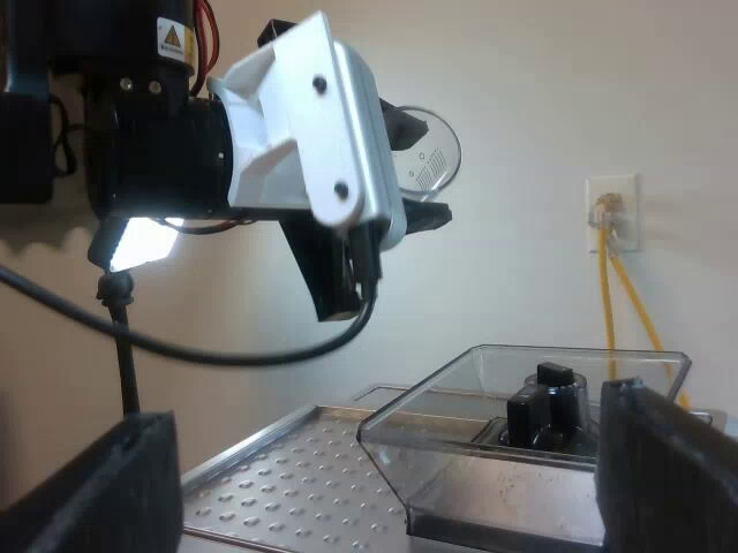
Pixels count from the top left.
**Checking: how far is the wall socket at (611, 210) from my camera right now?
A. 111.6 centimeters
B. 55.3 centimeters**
A.

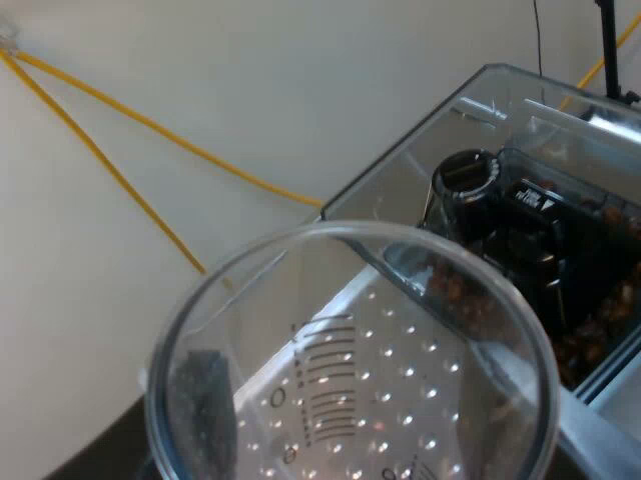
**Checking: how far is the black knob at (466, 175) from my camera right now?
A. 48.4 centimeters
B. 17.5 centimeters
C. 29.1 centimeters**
C.

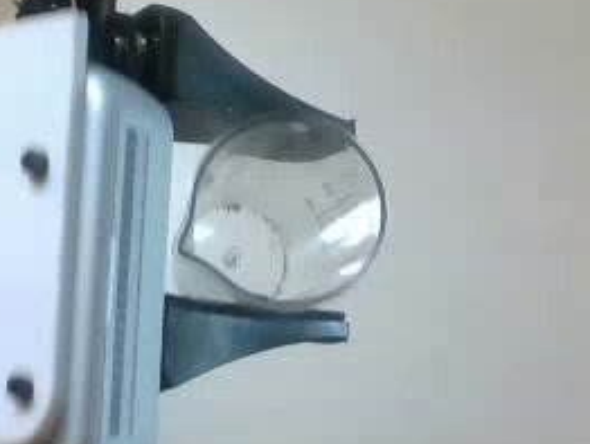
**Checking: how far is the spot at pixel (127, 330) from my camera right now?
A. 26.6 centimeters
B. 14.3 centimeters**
A.

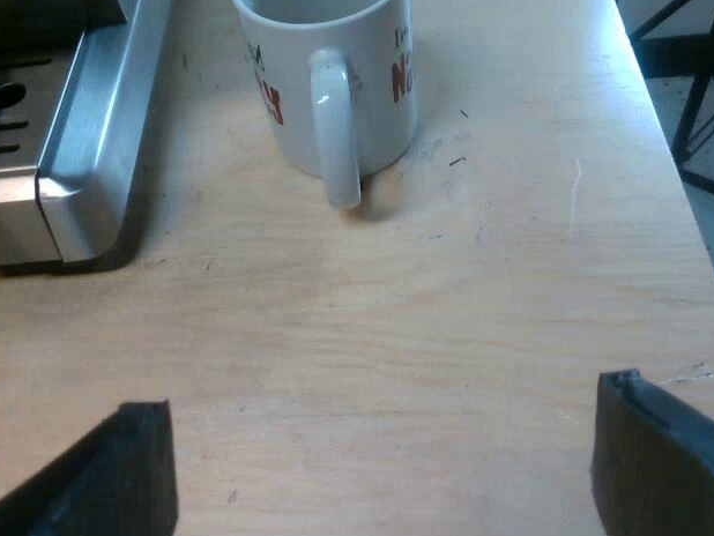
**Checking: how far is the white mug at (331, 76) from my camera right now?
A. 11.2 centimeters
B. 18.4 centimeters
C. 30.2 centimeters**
C.

